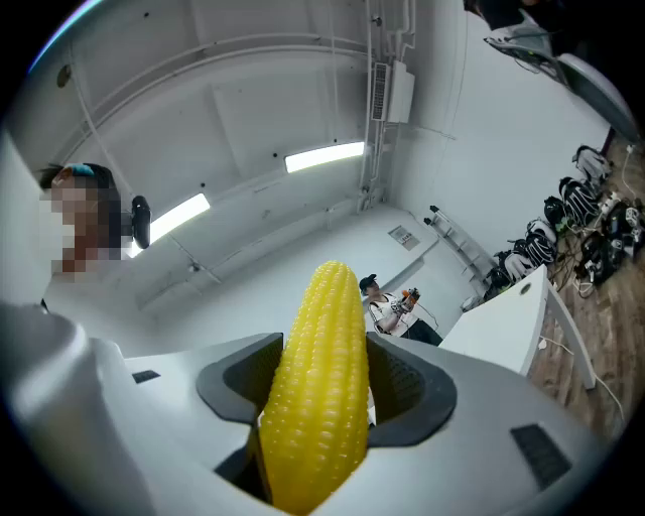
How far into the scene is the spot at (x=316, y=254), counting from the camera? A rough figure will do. About 9 feet.
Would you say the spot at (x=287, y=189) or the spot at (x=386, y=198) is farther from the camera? The spot at (x=386, y=198).
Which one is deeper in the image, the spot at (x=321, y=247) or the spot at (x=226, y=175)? The spot at (x=321, y=247).
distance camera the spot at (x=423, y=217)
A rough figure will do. About 10 feet.
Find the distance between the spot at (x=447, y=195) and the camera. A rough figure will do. About 7 feet.
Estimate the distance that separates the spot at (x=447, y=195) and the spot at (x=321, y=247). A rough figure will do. About 9 feet.
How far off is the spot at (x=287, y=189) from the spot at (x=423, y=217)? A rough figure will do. About 9 feet.
